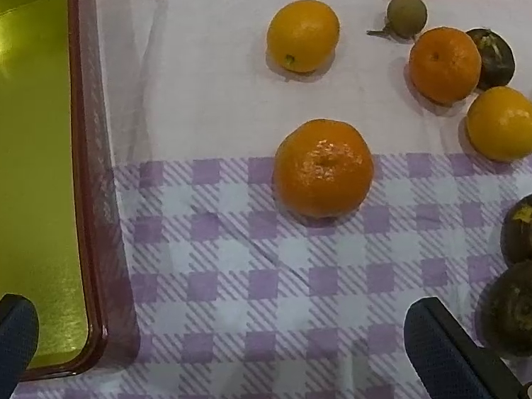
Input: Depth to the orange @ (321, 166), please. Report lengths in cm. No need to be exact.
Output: 17 cm
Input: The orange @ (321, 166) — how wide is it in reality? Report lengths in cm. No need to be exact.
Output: 4 cm
